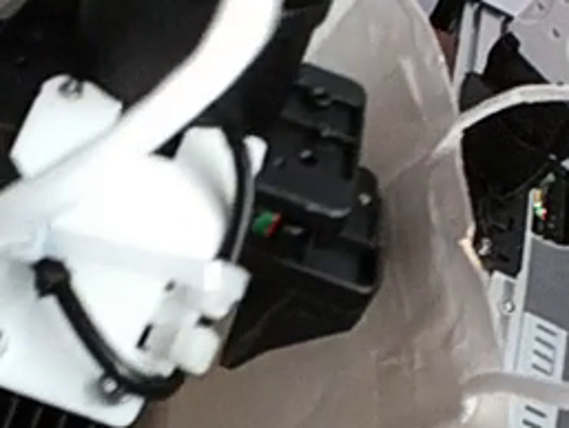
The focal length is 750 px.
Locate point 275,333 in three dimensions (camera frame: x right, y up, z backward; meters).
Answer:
(-0.002, -0.034, -0.210)

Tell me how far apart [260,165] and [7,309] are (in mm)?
65

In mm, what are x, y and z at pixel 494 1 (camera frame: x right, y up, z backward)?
(216, 219, -726)

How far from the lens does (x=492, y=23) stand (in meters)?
0.725

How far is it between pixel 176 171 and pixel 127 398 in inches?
1.92

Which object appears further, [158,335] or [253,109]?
[253,109]

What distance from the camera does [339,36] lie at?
0.797 ft

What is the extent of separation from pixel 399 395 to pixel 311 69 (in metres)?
0.095

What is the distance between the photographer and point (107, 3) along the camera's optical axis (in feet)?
0.520

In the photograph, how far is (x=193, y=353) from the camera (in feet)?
0.436

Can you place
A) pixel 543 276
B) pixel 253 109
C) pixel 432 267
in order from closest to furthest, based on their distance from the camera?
pixel 253 109, pixel 432 267, pixel 543 276

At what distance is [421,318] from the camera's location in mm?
200

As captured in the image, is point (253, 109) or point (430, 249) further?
point (430, 249)

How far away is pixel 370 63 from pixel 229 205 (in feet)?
0.339

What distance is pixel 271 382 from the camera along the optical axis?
26.4cm

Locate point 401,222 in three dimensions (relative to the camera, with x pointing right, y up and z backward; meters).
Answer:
(0.034, -0.002, -0.214)

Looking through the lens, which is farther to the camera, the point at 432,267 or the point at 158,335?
the point at 432,267

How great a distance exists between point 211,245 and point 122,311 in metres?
0.022

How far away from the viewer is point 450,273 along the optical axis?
7.63 inches

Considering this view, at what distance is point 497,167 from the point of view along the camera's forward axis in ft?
1.821

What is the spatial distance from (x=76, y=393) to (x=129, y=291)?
0.070 ft

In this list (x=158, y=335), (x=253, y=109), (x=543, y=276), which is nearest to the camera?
(x=158, y=335)

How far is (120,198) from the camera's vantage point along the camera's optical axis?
14.4cm
